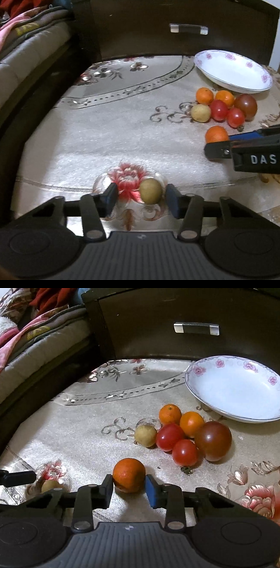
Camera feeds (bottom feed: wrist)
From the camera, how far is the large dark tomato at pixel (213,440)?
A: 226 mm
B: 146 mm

B

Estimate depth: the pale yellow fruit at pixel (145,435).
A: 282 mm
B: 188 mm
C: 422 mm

B

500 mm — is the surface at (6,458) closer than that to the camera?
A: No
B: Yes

B

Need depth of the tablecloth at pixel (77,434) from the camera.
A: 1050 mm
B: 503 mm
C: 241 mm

C

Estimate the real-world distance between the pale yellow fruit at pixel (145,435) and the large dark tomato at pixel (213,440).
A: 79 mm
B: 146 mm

A

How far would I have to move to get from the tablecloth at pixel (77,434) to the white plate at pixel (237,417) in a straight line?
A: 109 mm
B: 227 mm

B

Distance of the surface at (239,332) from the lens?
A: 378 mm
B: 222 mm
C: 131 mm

B

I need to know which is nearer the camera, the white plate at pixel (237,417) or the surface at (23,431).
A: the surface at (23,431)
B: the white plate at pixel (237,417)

B

